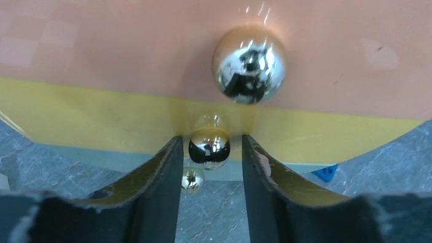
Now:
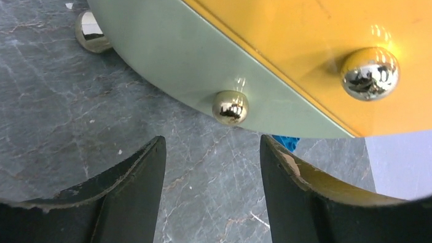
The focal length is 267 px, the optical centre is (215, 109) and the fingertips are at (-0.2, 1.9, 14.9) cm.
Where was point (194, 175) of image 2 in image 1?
[212, 227]
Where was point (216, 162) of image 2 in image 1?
[234, 211]
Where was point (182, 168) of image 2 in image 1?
[199, 224]
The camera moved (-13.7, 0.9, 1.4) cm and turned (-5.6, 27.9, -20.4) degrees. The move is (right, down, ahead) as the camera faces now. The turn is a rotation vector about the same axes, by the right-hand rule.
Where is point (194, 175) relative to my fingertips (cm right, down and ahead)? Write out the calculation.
In image 1: (212, 227)
Lens distortion: small
Corrected for the turn = (212, 227) rotated by (5.6, -27.9, 20.4) degrees = (30, 180)
Parallax in x = 30 - 194 = -164 px
Pixels from centre = 30 - 215 = -185 px
Depth = (focal length · move right - pixels from centre · move ahead) / parallax = (267 · (-13.7) - (-185) · 1.4) / (-164) = (-3657.9 - (-259)) / (-164) = -3398.9 / (-164) = 20.7 cm
Right of the camera = (x - centre x) · depth / focal length = (194 - 215) · 20.7 / 267 = -1.6 cm
Down from the camera = (y - centre y) · depth / focal length = (175 - 109) · 20.7 / 267 = 5.1 cm
Offset = (right, down, depth) - fingertips = (-1.6, 5.1, 20.7) - (-0.2, 1.9, 14.9) = (-1.4, 3.2, 5.8) cm
Would closing now pinch that exact spot? no
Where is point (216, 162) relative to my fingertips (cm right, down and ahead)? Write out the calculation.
In image 1: (234, 211)
Lens distortion: small
Corrected for the turn = (234, 211) rotated by (5.6, -27.9, 20.4) degrees = (64, 168)
Parallax in x = 64 - 216 = -152 px
Pixels from centre = 64 - 215 = -151 px
Depth = (focal length · move right - pixels from centre · move ahead) / parallax = (267 · (-13.7) - (-151) · 1.4) / (-152) = (-3657.9 - (-211.4)) / (-152) = -3446.5 / (-152) = 22.7 cm
Right of the camera = (x - centre x) · depth / focal length = (216 - 215) · 22.7 / 267 = 0.1 cm
Down from the camera = (y - centre y) · depth / focal length = (162 - 109) · 22.7 / 267 = 4.5 cm
Offset = (right, down, depth) - fingertips = (0.1, 4.5, 22.7) - (-0.2, 1.9, 14.9) = (0.3, 2.6, 7.8) cm
Would closing now pinch that exact spot? no
